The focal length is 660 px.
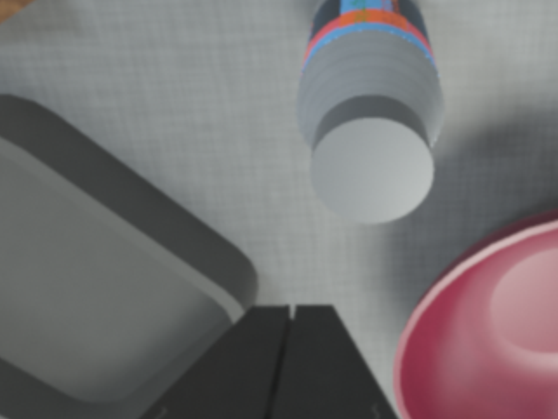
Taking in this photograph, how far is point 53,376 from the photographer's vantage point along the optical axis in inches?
14.47

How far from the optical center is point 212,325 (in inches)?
13.27

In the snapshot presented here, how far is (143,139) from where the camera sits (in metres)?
0.284

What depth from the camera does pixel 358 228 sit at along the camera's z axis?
0.298 meters

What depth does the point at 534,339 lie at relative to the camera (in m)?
0.321

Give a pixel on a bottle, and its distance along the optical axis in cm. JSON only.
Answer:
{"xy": [369, 99], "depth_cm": 15.7}

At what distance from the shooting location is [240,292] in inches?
11.62

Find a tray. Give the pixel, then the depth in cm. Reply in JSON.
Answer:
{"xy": [30, 277], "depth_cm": 32.9}

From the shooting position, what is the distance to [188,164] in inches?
11.34
